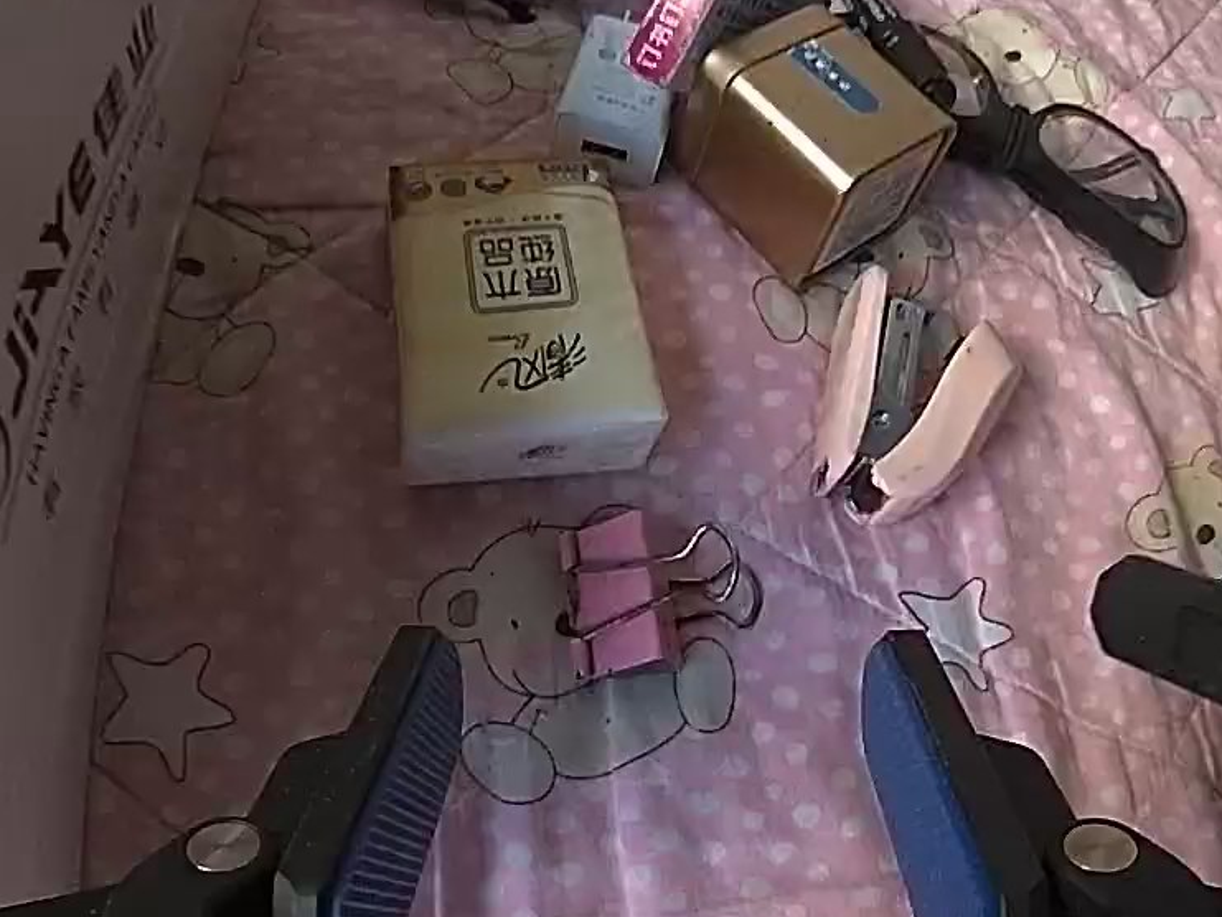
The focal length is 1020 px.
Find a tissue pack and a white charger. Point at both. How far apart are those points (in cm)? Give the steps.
Tissue pack: at (521, 329), depth ≈ 21.2 cm
White charger: at (620, 114), depth ≈ 25.9 cm
Offset in the image plane ≈ 6.2 cm
Depth offset = 25.9 - 21.2 = 4.7 cm
Distance = √(offset in the image plane² + depth offset²) = √(6.2² + 4.7²) = 7.8 cm
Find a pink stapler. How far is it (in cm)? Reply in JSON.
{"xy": [909, 395], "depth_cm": 23.2}
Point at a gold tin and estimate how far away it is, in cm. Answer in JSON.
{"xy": [818, 131], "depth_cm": 23.3}
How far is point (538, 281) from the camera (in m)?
0.218
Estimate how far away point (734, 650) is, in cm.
21.1
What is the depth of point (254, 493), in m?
0.206
